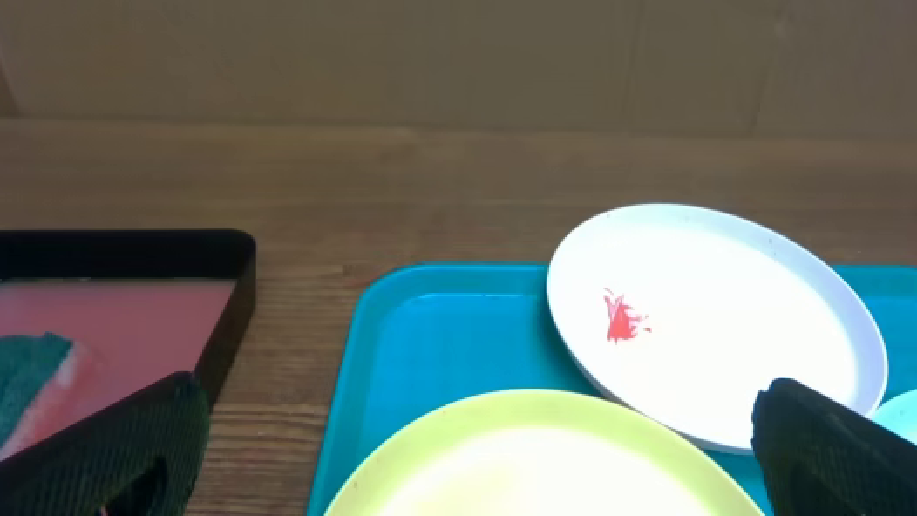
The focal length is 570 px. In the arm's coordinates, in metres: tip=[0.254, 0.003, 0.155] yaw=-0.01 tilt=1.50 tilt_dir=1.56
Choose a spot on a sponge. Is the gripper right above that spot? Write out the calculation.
Sponge: at (2, 386)
Spot straight below the gripper: below the image
Gap right in the image ~ -0.219 m
Gap up in the image ~ 0.119 m
Image right, in the arm's axes = (cos(yaw), sin(yaw)) = (cos(-0.01), sin(-0.01)) = (1.000, -0.010)
Image up, in the arm's axes = (-sin(yaw), cos(yaw)) = (0.010, 1.000)
Move = gap right * image right + gap up * image up = -0.219 * (1.000, -0.010) + 0.119 * (0.010, 1.000) = (-0.218, 0.121) m
Goal = tip + move = (0.254, 0.003) + (-0.218, 0.121) = (0.036, 0.124) m
Length of the move = sqrt((-0.218)**2 + 0.121**2) = 0.249 m
Lined up (within 0.02 m)? 0.249 >= 0.02, so no
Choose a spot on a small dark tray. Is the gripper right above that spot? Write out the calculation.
Small dark tray: at (100, 244)
Spot straight below the gripper: below the image
Gap right in the image ~ -0.236 m
Gap up in the image ~ 0.230 m
Image right, in the arm's axes = (cos(yaw), sin(yaw)) = (cos(-0.01), sin(-0.01)) = (1.000, -0.010)
Image up, in the arm's axes = (-sin(yaw), cos(yaw)) = (0.010, 1.000)
Move = gap right * image right + gap up * image up = -0.236 * (1.000, -0.010) + 0.230 * (0.010, 1.000) = (-0.234, 0.232) m
Goal = tip + move = (0.254, 0.003) + (-0.234, 0.232) = (0.020, 0.235) m
Length of the move = sqrt((-0.234)**2 + 0.232**2) = 0.330 m
Lined up (within 0.02 m)? 0.330 >= 0.02, so no
